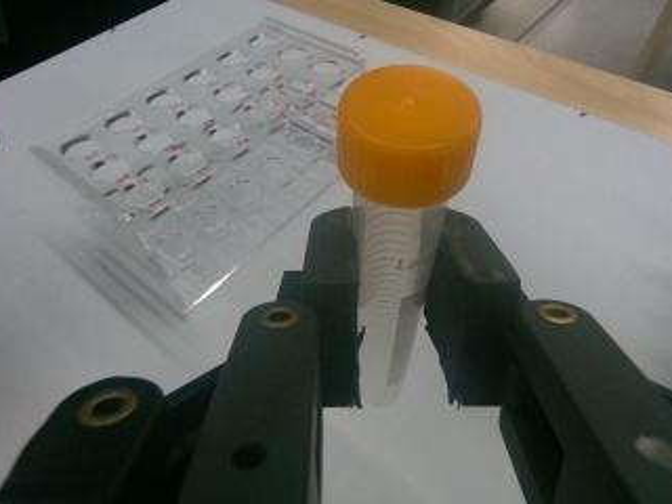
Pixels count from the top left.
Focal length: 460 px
Of the tube at (391,284) and point (150,47), the one in front from the camera's view is the tube at (391,284).
From the lens, point (637,70) is about 134.1 cm away.
Comparing how far point (519,370) and point (97,85) are from the camera, the nearer is point (519,370).
